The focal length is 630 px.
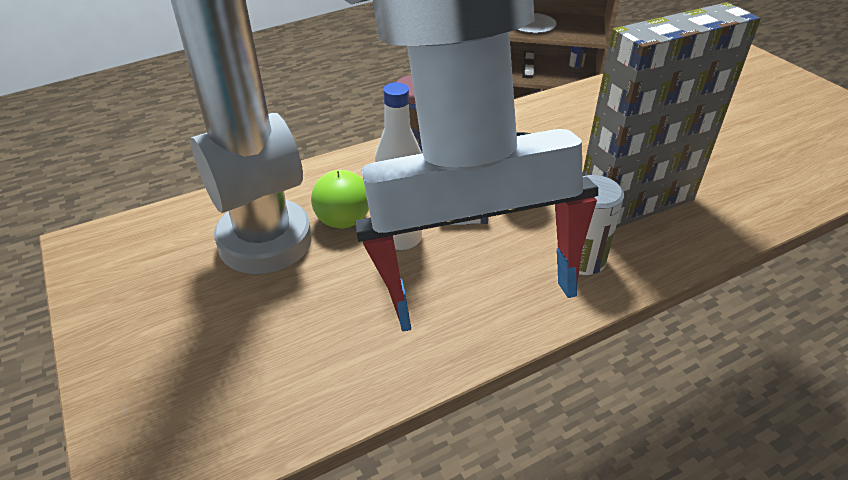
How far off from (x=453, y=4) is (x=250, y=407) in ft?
1.791

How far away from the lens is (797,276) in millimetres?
2151

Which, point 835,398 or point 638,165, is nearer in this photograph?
point 638,165

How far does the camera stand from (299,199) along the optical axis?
0.957 m

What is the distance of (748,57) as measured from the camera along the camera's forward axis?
1310 mm

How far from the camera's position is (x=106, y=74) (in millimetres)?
3235

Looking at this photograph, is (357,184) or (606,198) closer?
(606,198)

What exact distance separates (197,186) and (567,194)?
2413 mm

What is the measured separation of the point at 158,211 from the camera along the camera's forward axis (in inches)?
36.85

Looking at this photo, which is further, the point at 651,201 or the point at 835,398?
the point at 835,398

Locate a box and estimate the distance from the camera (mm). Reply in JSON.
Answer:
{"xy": [666, 104], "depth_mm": 787}

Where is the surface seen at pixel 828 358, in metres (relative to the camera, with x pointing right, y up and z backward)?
(1.216, -0.356, -1.894)

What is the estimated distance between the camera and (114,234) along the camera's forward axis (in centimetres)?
89.8

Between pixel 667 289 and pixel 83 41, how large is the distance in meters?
3.254

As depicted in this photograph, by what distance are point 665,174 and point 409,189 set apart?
2.162 ft

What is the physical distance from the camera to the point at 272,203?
80.5 centimetres

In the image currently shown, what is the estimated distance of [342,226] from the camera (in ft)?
2.891

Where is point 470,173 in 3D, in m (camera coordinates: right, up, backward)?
(0.024, 0.034, -0.322)
